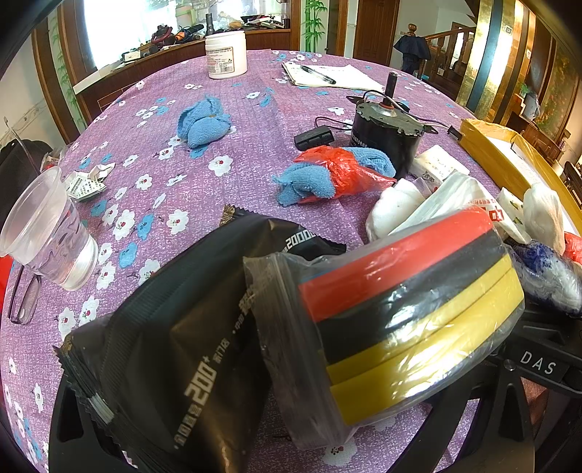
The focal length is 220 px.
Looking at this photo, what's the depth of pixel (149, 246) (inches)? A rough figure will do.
8

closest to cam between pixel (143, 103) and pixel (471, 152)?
pixel (471, 152)

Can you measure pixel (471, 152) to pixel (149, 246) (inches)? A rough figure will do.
20

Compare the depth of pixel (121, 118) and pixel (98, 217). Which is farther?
pixel (121, 118)

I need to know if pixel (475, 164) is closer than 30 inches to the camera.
Yes.

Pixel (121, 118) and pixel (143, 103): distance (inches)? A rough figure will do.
3

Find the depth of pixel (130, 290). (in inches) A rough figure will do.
7

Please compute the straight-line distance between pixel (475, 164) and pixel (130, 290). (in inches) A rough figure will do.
21

